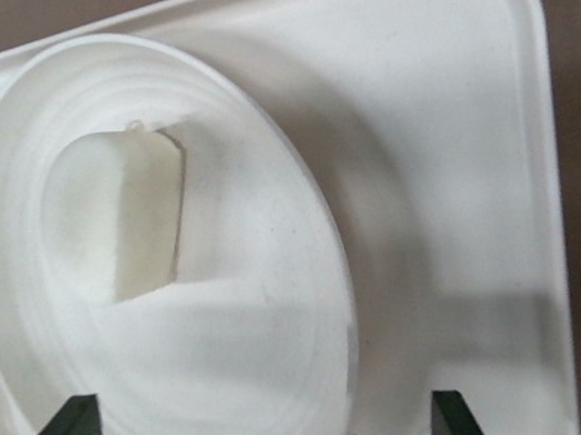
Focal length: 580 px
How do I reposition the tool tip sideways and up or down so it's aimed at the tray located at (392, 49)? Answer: I'd say 39 mm to the right and 103 mm up.
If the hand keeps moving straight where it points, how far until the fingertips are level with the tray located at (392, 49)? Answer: 29 mm.
